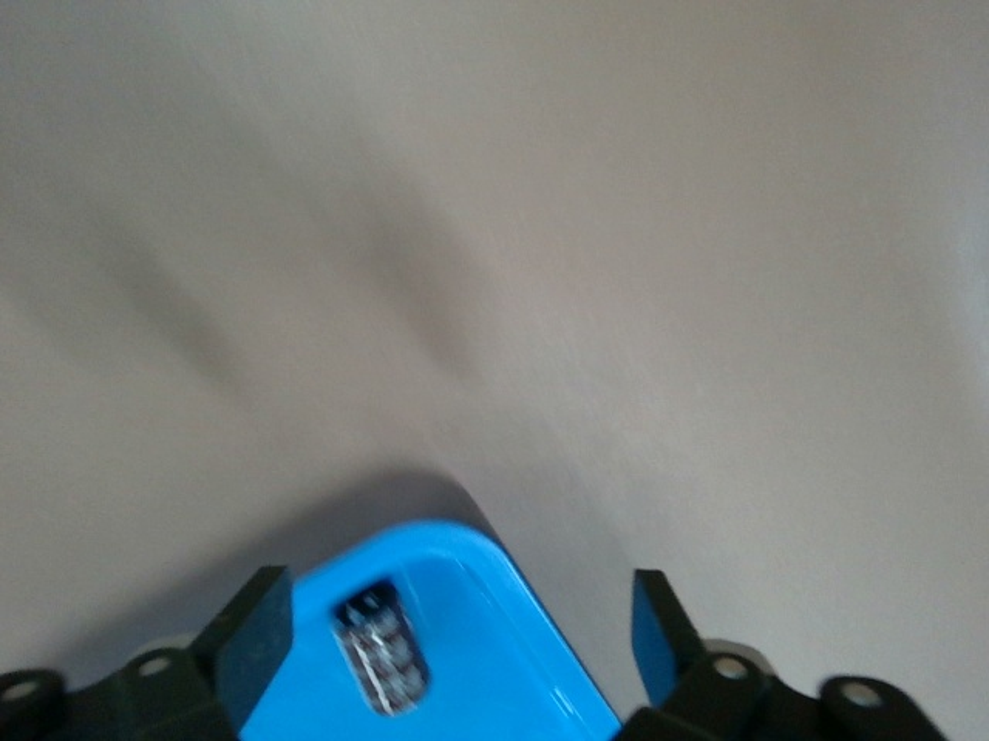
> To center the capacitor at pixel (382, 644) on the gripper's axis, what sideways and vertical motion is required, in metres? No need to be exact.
left: 0.04 m, down: 0.05 m
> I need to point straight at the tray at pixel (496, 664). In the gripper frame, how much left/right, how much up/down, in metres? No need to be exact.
right: 0.01 m, down: 0.09 m
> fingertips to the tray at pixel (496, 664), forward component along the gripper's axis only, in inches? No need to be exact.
4 in
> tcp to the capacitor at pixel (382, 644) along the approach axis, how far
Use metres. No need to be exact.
0.07 m
